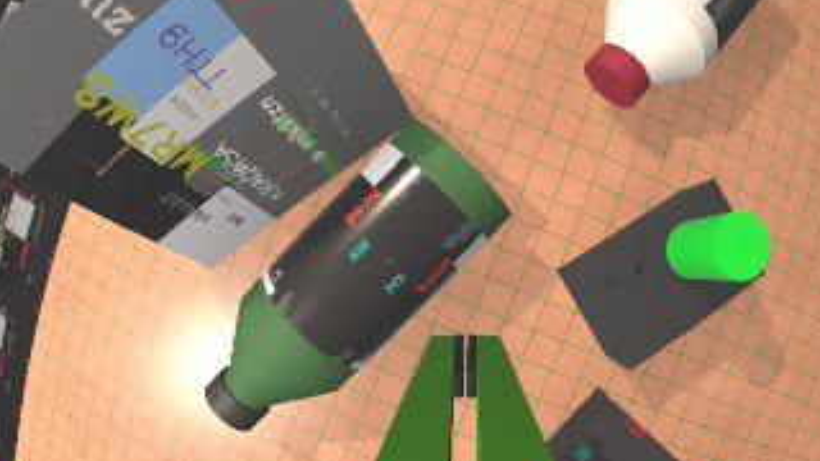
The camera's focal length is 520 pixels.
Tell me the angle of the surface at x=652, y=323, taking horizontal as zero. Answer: 0°
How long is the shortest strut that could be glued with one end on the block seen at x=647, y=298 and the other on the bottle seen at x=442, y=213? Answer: 1.3 inches
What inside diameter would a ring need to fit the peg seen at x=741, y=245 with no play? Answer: 1.0 inches
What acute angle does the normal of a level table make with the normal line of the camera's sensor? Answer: 7°
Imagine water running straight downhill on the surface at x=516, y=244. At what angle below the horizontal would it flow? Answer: 0°
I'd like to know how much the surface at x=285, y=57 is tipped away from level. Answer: 71°
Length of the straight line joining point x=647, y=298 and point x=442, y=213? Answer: 3.7 inches
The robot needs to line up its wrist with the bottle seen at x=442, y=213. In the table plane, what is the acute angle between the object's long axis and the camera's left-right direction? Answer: 45°
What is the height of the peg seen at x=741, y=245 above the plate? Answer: 1.7 inches
